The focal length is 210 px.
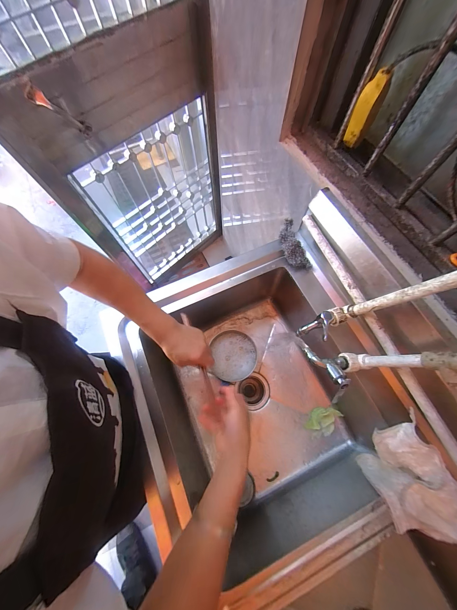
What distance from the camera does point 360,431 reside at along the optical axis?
593 mm

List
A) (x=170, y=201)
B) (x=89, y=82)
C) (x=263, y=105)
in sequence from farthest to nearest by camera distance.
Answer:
(x=170, y=201) → (x=263, y=105) → (x=89, y=82)

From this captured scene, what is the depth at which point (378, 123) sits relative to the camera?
1.554 ft

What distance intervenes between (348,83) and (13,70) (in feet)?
2.425

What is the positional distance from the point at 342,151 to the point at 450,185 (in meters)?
0.229

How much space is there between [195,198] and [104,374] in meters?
1.044

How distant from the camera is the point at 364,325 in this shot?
49.2 cm

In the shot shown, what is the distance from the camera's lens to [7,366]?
0.581ft

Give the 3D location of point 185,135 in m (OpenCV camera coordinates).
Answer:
(-0.176, -0.690, 0.866)

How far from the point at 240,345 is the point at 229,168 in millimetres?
933

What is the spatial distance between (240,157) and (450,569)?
142.2cm

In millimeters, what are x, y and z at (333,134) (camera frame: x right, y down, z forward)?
(262, -425, 532)

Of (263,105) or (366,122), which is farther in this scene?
(263,105)

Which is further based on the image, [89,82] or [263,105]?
[263,105]

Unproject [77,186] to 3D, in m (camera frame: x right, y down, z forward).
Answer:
(-0.498, -0.391, 0.702)

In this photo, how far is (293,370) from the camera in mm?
693

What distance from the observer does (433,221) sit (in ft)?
1.475

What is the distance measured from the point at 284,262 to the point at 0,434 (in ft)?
1.821

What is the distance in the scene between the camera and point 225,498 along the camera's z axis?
0.982 feet

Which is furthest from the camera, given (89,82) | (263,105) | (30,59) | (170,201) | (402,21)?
(170,201)

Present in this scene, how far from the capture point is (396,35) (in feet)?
1.249

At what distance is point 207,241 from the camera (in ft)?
4.756

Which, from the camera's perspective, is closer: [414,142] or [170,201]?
[414,142]
